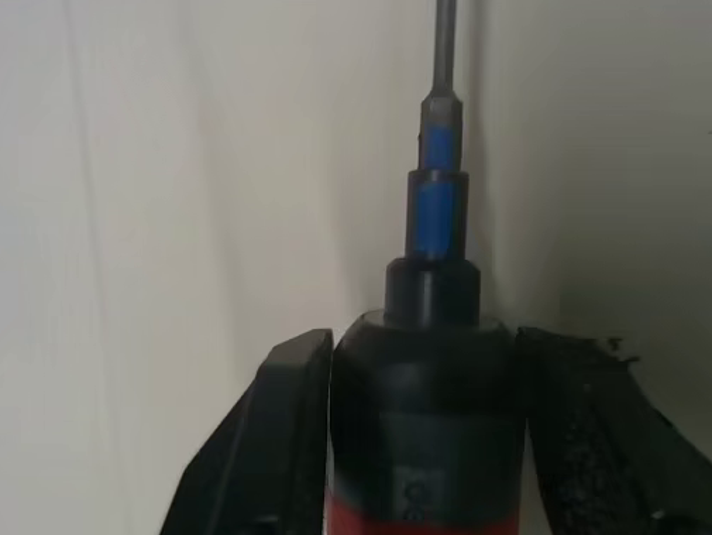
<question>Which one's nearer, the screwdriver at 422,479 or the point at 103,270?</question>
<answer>the screwdriver at 422,479</answer>
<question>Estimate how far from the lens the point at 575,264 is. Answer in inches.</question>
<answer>3.7 in</answer>
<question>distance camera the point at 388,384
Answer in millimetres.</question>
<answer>83 mm</answer>
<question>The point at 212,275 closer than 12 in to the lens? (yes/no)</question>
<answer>yes</answer>
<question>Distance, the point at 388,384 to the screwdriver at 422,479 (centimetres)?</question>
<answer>1.5 cm</answer>
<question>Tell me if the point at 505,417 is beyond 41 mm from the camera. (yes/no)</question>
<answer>yes</answer>
